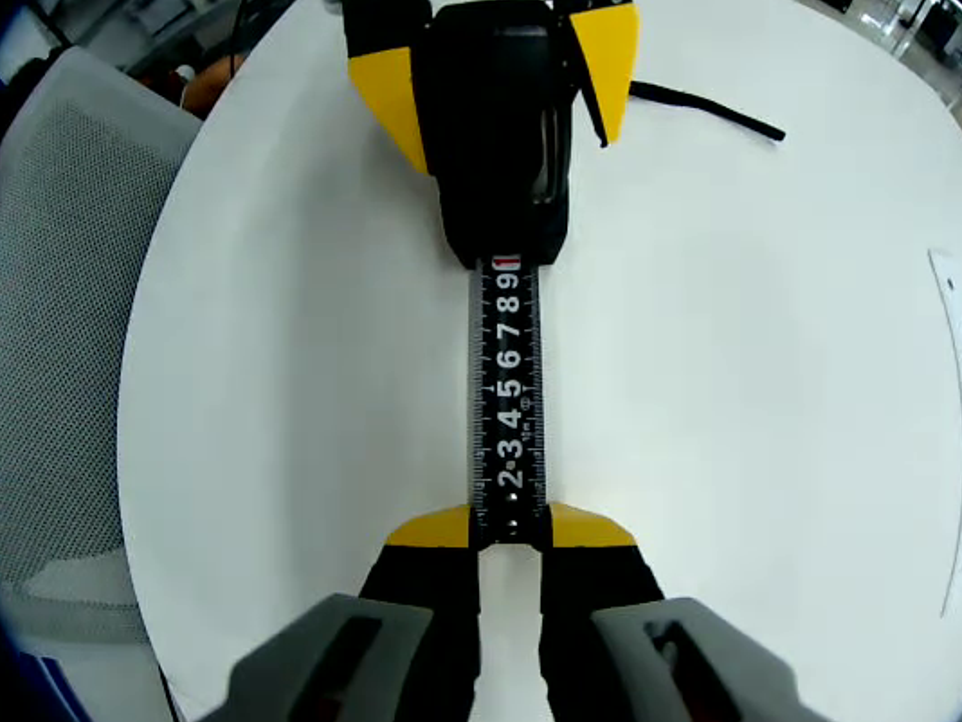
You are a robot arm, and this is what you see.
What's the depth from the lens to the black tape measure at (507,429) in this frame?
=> Roughly 4.7 in.
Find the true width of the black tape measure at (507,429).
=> Roughly 0.9 in.
